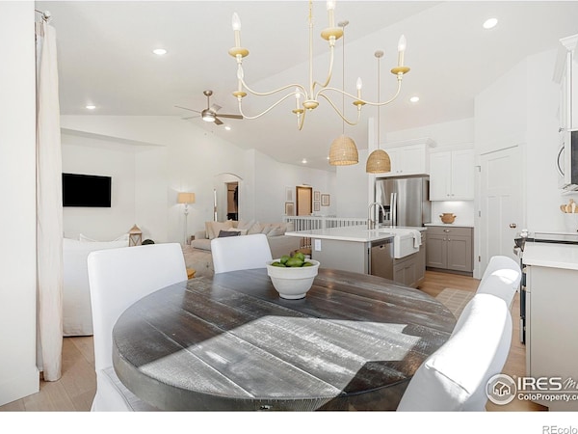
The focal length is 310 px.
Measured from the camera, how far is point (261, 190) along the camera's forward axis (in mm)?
8386

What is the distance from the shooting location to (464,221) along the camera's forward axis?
5.50m

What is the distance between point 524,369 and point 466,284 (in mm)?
2625

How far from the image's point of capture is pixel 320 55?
14.2 ft

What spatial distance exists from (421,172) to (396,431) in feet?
18.1

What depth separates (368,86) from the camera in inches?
190

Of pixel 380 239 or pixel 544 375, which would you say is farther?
pixel 380 239

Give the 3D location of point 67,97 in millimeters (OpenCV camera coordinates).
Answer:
(-3205, -1729, 4578)

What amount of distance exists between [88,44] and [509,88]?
16.5 feet

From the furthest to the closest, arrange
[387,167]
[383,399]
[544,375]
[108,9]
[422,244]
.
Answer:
[422,244]
[387,167]
[108,9]
[544,375]
[383,399]

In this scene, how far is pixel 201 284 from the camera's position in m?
1.58

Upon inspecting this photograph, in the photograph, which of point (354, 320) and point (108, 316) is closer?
point (354, 320)

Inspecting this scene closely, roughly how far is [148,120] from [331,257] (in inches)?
207

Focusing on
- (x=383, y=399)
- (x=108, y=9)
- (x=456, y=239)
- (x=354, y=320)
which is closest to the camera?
(x=383, y=399)

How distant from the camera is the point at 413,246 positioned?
3.80 m

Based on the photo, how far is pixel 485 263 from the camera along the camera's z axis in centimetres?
468

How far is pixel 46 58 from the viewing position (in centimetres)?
217

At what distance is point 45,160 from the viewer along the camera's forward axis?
215 cm

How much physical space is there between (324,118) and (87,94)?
393 centimetres

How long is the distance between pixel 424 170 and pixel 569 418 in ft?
17.3

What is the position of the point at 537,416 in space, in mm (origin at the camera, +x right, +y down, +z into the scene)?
(560, 448, 686)

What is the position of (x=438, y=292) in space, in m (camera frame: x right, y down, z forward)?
(2.04, 1.03, 4.17)

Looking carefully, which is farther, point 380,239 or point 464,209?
point 464,209
